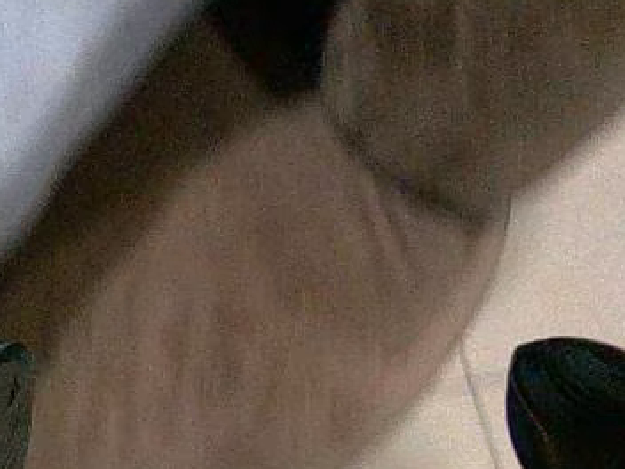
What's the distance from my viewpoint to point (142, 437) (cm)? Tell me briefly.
The camera is separated from point (142, 437) by 31.5 centimetres.

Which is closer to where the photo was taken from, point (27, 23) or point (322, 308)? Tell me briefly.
Out of point (27, 23) and point (322, 308), closest to the camera is point (27, 23).

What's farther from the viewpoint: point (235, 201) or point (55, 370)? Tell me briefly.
Ranking point (235, 201) and point (55, 370) by depth, the farther comes out as point (235, 201).

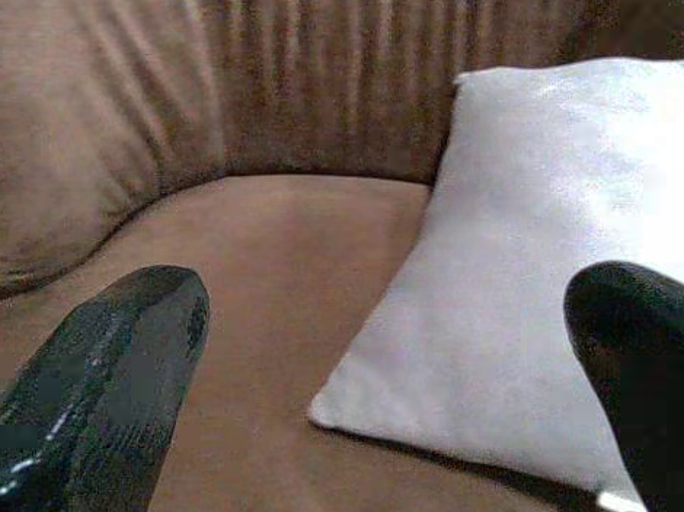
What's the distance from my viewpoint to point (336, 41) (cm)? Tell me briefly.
The camera is separated from point (336, 41) by 61.5 centimetres.

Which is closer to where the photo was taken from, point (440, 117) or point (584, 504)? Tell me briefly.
Out of point (440, 117) and point (584, 504), closest to the camera is point (584, 504).

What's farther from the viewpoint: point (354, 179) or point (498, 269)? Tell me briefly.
Ranking point (354, 179) and point (498, 269) by depth, the farther comes out as point (354, 179).

